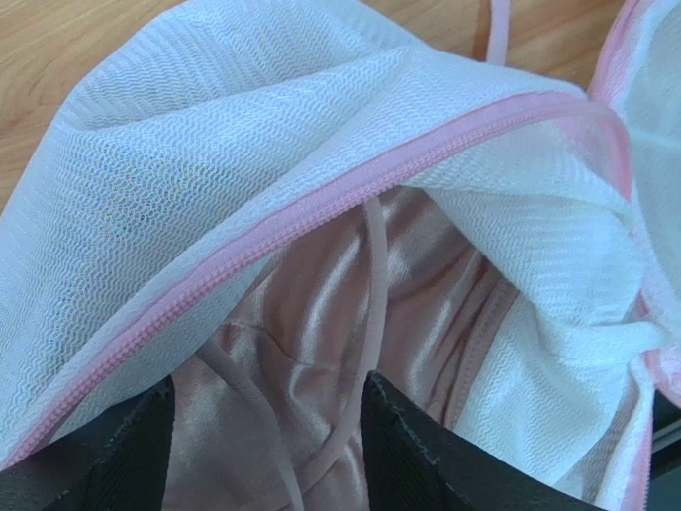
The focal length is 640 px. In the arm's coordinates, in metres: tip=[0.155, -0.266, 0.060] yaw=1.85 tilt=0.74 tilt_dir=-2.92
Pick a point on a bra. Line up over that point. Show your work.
Bra: pixel (282, 336)
Going straight down, the gripper lands at: (261, 364)
Error right in the picture ≈ 0.005 m
Error up in the picture ≈ 0.008 m
Picture right, in the arm's axes = (cos(yaw), sin(yaw)) = (cos(1.85), sin(1.85)) = (-0.276, 0.961)
Picture up, in the arm's axes = (-sin(yaw), cos(yaw)) = (-0.961, -0.276)
Move = error right × picture right + error up × picture up = 0.005 × (-0.276, 0.961) + 0.008 × (-0.961, -0.276) = (-0.009, 0.003) m
New position = tip + move = (0.155, -0.266) + (-0.009, 0.003) = (0.146, -0.263) m
Distance to move = √((-0.009)² + 0.003²) = 0.009 m
Lined up before moving (within 0.02 m)? 0.009 < 0.02, so yes
